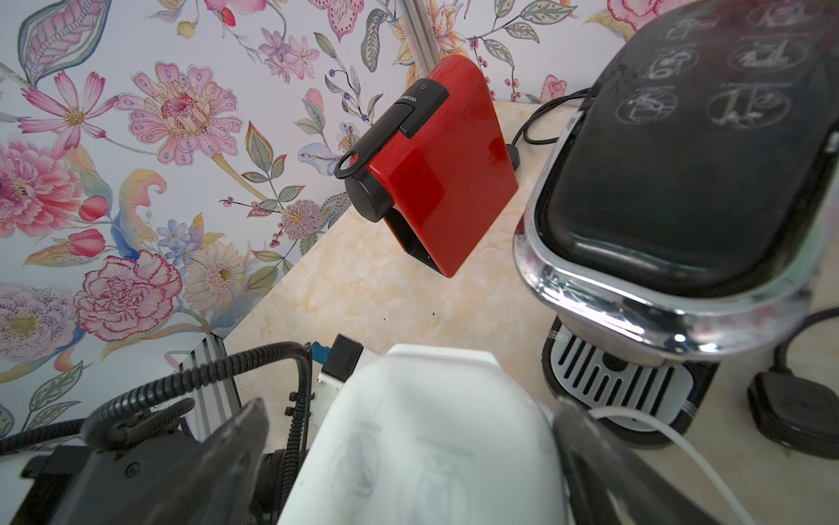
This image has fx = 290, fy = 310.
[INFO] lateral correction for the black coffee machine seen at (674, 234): 9 centimetres right
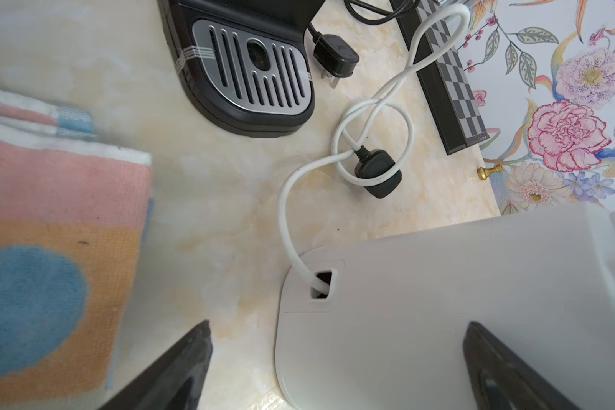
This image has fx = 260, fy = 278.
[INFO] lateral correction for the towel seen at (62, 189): 12 centimetres left
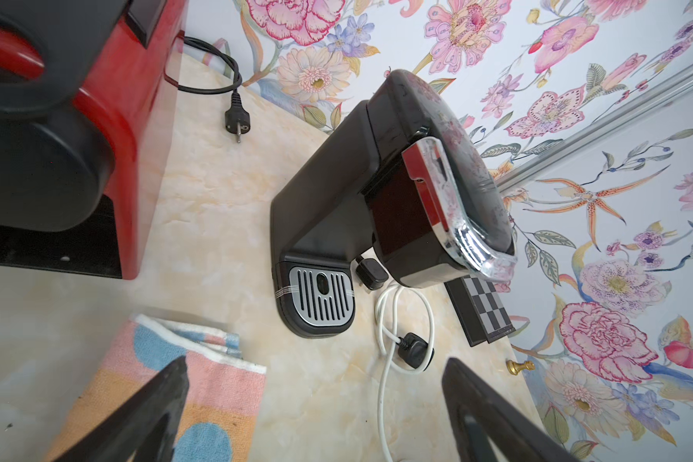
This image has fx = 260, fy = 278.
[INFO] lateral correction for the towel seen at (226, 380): 8 centimetres left
